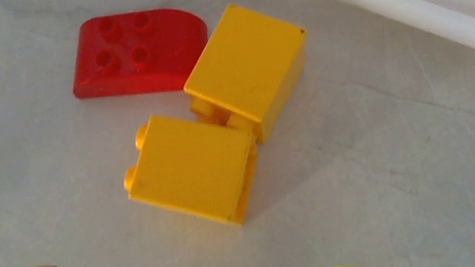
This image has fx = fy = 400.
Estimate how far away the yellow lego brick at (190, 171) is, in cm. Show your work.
Actual size: about 3.2 cm
Edge pixels: (181, 211), (201, 123)
Size in the image = sqrt((201 - 181)^2 + (211 - 123)^2) = 90 px
Depth = focal length * actual size / size in the image = 400 * 3.2 / 90 = 14.2 cm
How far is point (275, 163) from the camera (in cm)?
16.4
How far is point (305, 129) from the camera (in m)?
0.165
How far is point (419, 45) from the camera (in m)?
0.164
